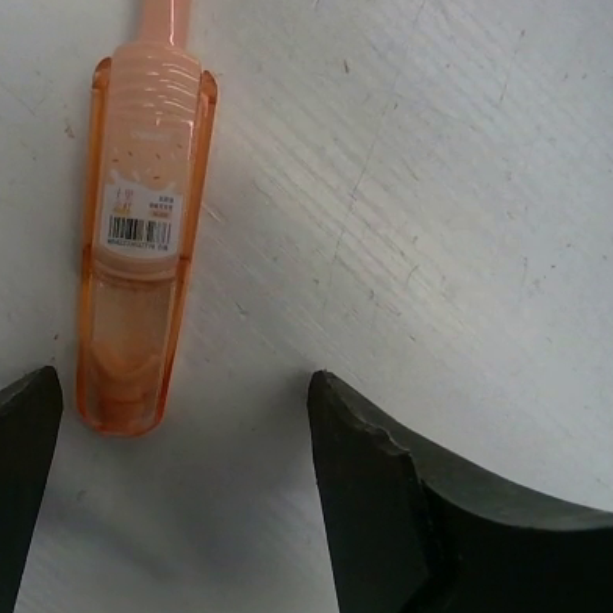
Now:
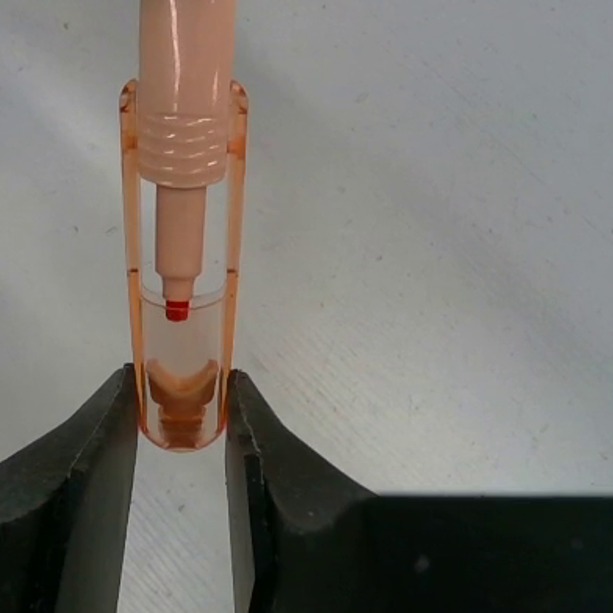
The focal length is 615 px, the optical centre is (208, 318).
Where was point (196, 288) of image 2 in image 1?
moved
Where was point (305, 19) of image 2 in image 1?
out of view
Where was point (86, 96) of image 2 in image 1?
out of view
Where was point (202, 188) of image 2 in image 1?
moved
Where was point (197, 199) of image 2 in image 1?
moved
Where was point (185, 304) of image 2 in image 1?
moved
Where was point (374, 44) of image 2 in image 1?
out of view
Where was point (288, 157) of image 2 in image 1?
out of view
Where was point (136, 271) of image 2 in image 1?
moved
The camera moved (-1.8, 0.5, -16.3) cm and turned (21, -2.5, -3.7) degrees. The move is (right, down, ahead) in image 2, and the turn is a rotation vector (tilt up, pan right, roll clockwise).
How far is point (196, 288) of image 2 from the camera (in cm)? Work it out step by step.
In image 1: it moved, so can't triangulate
Depth by eye ~ 13.3 cm
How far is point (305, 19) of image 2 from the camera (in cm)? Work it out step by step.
In image 1: out of view, so can't triangulate
Depth by eye ~ 34.0 cm
